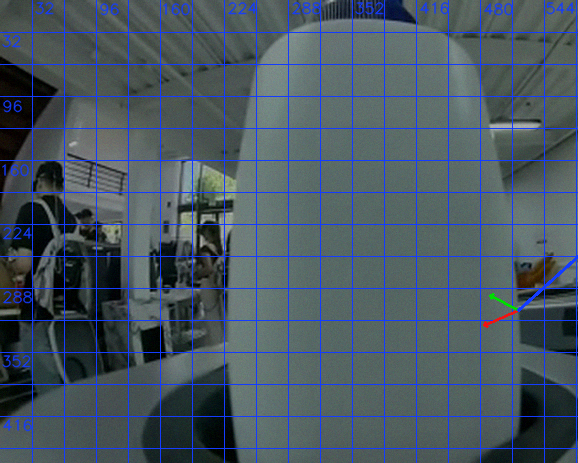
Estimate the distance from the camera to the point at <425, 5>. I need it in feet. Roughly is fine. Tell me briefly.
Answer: 4 feet, roughly.
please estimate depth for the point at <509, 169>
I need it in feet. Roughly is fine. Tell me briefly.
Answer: 13 feet.
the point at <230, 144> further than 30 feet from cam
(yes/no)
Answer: no
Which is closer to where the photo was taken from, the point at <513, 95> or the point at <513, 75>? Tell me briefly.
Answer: The point at <513, 75> sits closer.
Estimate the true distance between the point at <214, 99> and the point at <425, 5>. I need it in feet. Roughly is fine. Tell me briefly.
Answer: Around 7 feet, point to point.
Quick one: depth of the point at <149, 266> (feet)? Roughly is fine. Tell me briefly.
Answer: The depth is 10 feet.
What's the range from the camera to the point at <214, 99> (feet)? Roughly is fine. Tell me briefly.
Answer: Estimated at 9 feet.
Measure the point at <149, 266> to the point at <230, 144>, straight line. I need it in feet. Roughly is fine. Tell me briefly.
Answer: That's roughly 7 feet.
